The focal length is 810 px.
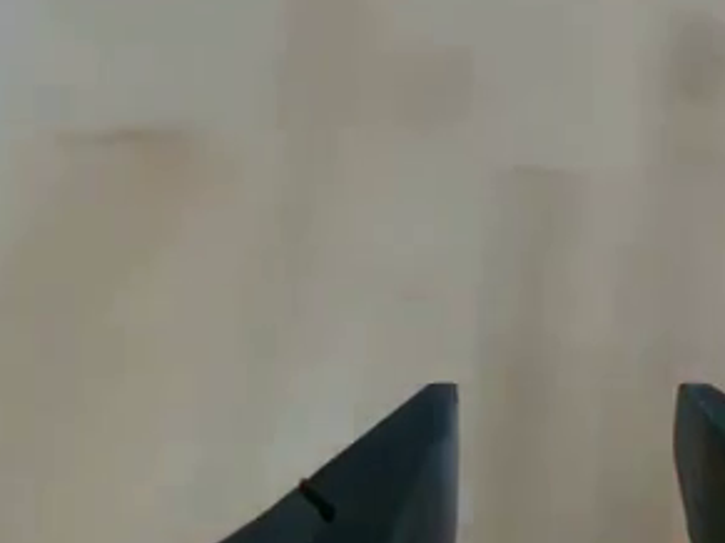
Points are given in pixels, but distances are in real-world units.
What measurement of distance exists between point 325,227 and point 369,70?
53 mm

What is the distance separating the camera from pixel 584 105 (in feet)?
0.831

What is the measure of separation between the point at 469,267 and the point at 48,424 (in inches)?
4.71

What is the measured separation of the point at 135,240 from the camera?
241mm

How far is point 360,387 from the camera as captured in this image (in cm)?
22.9

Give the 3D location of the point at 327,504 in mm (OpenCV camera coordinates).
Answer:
(-3, 21, 73)

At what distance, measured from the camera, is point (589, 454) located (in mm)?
223

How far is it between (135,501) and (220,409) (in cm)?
3.1

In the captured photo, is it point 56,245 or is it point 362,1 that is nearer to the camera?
point 56,245

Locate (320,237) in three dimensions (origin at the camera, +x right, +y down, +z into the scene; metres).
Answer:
(-0.011, -0.010, 0.241)

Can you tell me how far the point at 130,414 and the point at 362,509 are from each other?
0.551 feet

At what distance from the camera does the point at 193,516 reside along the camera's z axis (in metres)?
0.220

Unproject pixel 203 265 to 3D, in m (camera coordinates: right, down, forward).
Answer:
(-0.043, -0.002, 0.239)

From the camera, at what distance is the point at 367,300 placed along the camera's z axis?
0.236 meters

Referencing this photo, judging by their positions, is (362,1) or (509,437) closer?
(509,437)

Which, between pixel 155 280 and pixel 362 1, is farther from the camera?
pixel 362 1

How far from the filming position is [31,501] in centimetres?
22.2

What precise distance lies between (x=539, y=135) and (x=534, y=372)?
75 millimetres

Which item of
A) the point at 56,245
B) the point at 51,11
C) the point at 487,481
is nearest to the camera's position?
the point at 487,481

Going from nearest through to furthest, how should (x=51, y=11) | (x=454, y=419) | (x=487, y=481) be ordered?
(x=454, y=419)
(x=487, y=481)
(x=51, y=11)

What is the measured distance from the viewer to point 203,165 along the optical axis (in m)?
0.248

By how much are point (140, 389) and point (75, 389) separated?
16mm

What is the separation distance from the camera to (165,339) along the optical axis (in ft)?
0.765
